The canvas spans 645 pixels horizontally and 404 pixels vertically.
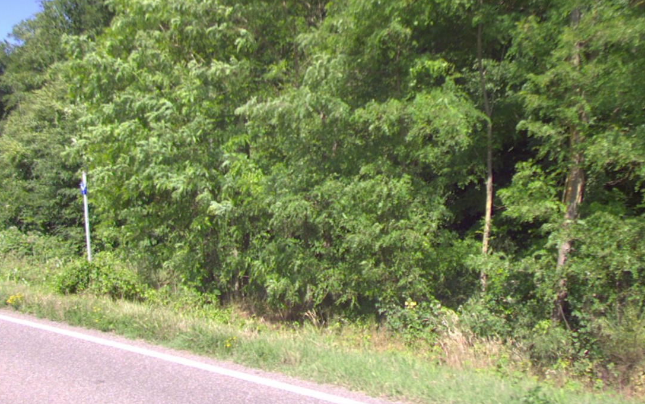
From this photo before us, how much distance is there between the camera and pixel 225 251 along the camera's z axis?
12.4 metres

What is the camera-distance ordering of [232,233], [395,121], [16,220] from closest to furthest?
1. [395,121]
2. [232,233]
3. [16,220]

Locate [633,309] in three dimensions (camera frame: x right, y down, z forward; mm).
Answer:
(4029, 1354, 8143)

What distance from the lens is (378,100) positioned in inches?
371

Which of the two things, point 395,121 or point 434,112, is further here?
point 395,121

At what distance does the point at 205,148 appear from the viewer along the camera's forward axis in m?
11.5

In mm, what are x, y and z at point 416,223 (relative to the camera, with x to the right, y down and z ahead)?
(1490, 335, 9634)

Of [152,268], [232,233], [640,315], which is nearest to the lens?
[640,315]

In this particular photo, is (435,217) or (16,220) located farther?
(16,220)

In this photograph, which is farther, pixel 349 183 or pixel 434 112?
pixel 349 183

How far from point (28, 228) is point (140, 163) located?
68.8 feet

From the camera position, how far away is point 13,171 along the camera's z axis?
92.2 feet

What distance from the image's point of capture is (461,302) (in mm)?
12051

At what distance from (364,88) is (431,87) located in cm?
150

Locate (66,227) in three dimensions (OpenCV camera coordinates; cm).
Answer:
(-1210, 117, 2704)

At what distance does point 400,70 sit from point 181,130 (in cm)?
436

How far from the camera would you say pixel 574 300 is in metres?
8.47

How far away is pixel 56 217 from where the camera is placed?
24.7m

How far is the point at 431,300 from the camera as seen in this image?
10.1 m

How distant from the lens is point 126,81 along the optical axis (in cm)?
1106

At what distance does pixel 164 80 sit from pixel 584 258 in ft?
28.0

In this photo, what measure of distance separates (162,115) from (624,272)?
25.9 ft

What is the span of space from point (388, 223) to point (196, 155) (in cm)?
397
